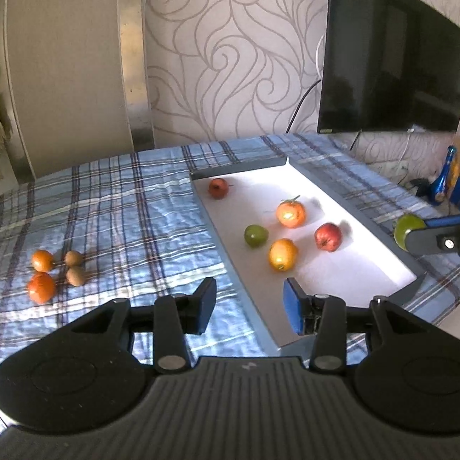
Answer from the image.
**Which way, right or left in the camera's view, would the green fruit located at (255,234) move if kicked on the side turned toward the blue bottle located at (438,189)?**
left

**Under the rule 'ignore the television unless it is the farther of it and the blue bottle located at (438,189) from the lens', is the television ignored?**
yes

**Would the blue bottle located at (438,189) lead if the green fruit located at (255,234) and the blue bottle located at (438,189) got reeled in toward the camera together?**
no

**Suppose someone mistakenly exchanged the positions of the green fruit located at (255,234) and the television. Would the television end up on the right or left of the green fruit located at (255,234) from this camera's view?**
left

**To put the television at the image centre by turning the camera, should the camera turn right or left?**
right

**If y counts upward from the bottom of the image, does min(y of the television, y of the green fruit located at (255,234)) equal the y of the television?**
no

